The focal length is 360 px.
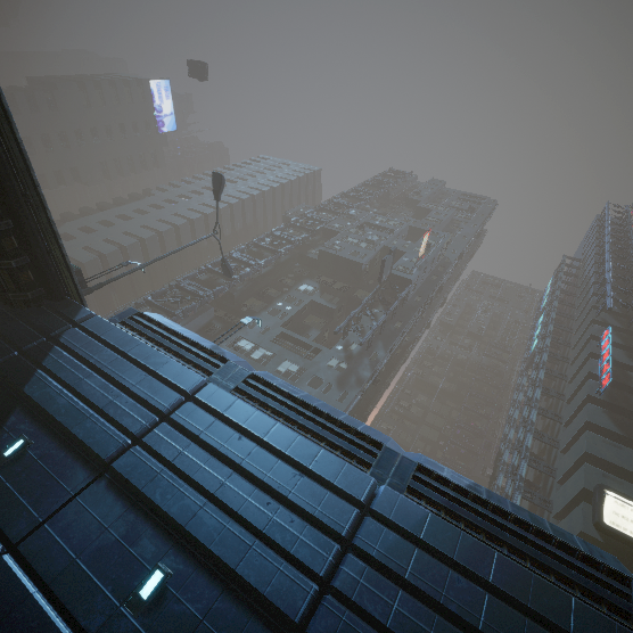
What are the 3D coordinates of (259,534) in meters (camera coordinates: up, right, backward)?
(-4.92, -1.31, -8.01)

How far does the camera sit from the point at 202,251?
199ft

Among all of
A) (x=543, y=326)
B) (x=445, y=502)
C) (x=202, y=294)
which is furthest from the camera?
(x=543, y=326)

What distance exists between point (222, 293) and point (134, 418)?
2796 centimetres

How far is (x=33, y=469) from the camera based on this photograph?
8.94m

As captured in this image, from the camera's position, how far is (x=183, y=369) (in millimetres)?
11803

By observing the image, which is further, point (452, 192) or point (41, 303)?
point (452, 192)

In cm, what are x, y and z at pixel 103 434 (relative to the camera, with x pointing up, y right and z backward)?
(-323, -584, -967)

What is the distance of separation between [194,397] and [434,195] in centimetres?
7089

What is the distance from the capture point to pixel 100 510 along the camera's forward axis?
828 cm

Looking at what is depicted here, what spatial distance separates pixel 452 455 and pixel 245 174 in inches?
2586

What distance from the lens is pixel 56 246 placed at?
524 inches

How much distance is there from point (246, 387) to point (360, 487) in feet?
16.1

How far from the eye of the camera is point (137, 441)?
9.80 meters

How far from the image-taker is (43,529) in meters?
7.85

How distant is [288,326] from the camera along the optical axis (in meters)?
38.6

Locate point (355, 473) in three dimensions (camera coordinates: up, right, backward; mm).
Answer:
(-4049, 998, -9310)

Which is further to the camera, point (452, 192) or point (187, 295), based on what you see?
point (452, 192)

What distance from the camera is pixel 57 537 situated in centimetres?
774

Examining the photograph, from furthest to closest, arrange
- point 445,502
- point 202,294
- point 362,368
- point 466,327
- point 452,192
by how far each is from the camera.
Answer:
1. point 466,327
2. point 452,192
3. point 202,294
4. point 362,368
5. point 445,502

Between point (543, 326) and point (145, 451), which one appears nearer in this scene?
point (145, 451)

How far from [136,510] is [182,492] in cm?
112

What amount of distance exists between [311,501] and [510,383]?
69309 mm
